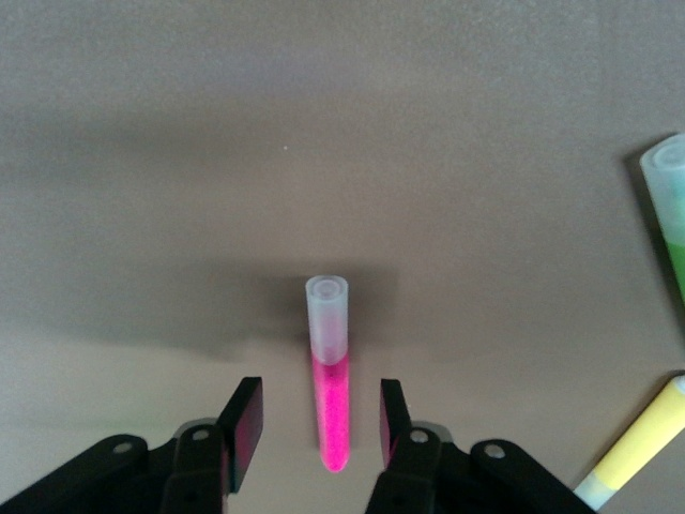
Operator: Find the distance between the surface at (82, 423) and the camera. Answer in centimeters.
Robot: 22
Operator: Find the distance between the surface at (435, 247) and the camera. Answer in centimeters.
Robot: 15
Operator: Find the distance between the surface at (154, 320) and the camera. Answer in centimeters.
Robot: 17
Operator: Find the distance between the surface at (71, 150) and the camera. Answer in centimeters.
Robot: 12
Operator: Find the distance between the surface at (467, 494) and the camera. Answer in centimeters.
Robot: 10
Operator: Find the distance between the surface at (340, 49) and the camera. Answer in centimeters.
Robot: 11
